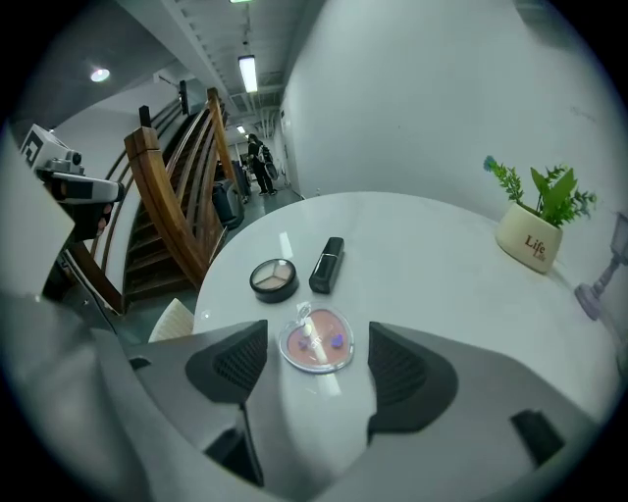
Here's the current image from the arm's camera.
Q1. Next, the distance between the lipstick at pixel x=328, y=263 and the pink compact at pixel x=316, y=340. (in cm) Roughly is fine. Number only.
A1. 7

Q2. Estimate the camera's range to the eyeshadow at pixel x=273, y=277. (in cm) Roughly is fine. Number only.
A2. 14

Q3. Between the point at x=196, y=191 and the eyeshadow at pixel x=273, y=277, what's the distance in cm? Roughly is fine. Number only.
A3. 170

